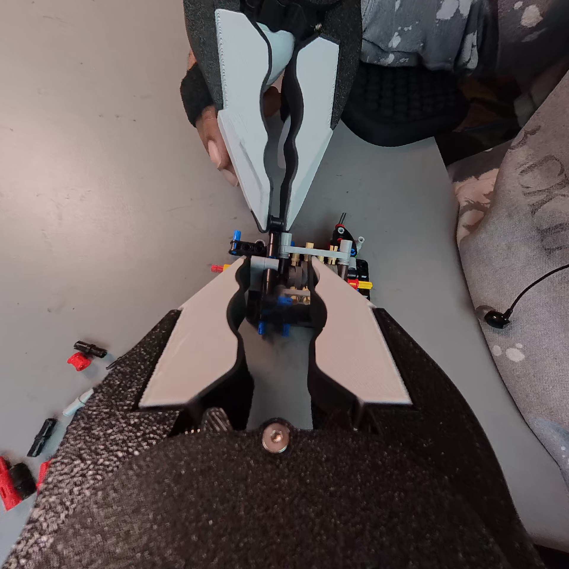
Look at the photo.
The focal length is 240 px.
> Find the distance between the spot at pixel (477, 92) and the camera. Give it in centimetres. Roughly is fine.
169cm
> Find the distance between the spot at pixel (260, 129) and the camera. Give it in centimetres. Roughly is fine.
13cm
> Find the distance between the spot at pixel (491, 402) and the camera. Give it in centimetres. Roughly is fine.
18cm
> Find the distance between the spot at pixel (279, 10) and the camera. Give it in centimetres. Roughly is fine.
12cm
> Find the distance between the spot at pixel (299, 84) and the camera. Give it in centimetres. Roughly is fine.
13cm
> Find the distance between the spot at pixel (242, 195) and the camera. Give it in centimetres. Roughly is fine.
20cm
